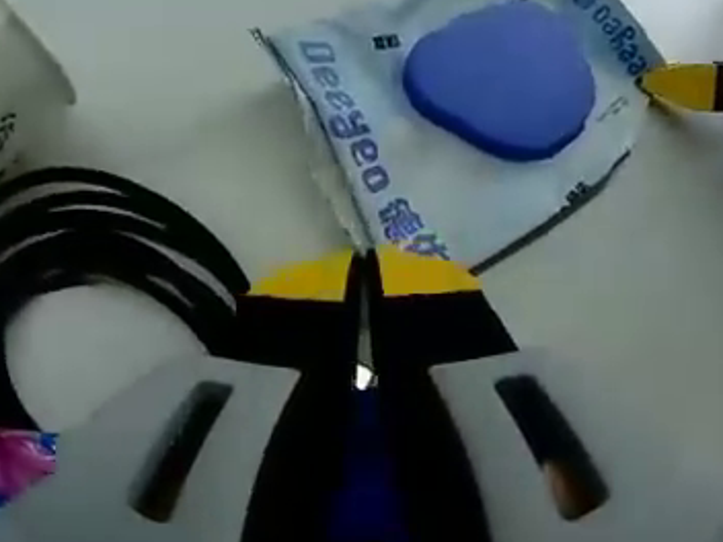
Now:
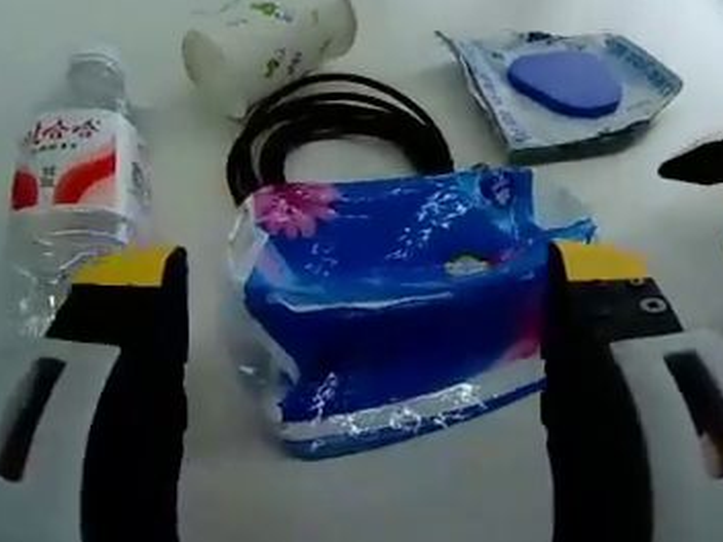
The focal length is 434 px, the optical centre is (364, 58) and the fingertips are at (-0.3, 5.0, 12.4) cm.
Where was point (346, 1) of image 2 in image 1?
[21, 25]
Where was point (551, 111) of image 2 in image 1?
[477, 155]
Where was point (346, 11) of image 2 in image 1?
[26, 46]
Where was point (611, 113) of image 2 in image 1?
[576, 138]
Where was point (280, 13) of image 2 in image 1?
out of view
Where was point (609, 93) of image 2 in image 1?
[577, 100]
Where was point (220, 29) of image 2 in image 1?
out of view
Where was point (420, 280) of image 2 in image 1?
out of view
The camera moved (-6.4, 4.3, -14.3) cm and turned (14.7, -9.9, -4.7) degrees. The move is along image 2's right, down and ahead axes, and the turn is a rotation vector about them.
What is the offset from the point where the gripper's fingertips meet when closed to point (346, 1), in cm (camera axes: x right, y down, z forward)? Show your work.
Match in image 1: (21, 25)
Lens distortion: too large to triangulate
Depth by eye ~ 24.5 cm
Right of the camera = (x - centre x) * depth / focal length = (346 - 364) * 24.5 / 434 = -1.0 cm
Down from the camera = (y - centre y) * depth / focal length = (1 - 58) * 24.5 / 434 = -3.2 cm
From the fingertips = (right, down, depth) - fingertips = (-1.0, -3.2, 24.5) - (-0.3, 5.0, 12.4) = (-0.7, -8.2, 12.1) cm
Between the fingers? no
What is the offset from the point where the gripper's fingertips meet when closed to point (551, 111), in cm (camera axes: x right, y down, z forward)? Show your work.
Match in image 1: (477, 155)
Lens distortion: small
With the camera's turn undone = (477, 155) rotated by (-14.7, 9.9, 4.7) degrees = (564, 308)
Disparity in y = 308 - 111 = 197 px
Pixels from centre = 308 - 58 = 250 px
Depth = (focal length * move down - pixels from centre * move ahead) / disparity = (434 * 4.3 - 250 * (-14.3)) / 197 = (1866.2 - (-3575)) / 197 = 5441.2 / 197 = 27.6 cm
Right of the camera ~ 12.8 cm
Down from the camera ~ 3.6 cm
From the fingertips = (right, down, depth) - fingertips = (12.8, 3.6, 27.6) - (-0.3, 5.0, 12.4) = (13.1, -1.4, 15.2) cm
Between the fingers? no
